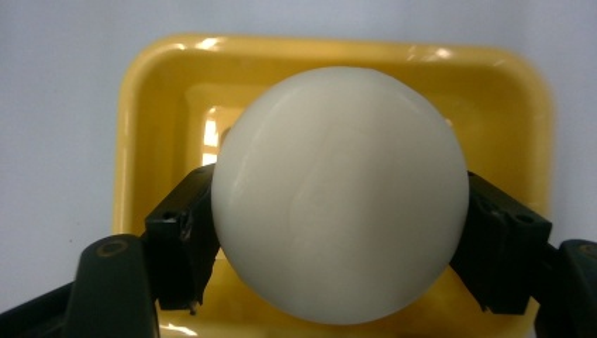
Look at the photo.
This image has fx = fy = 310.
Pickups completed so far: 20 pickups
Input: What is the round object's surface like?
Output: Its surface looks smooth and plain, with only faint marks.
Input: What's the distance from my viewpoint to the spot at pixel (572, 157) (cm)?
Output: 12.5
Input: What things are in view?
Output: White round object, yellow tray, black gripper fingers
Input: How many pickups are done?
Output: 20 pickups have been completed so far.
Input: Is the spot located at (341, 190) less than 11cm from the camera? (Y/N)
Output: Y
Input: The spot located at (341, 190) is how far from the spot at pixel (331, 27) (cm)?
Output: 9.0
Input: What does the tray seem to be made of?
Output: The tray seems to be made of shiny plastic.
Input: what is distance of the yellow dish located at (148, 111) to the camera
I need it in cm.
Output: 9.8
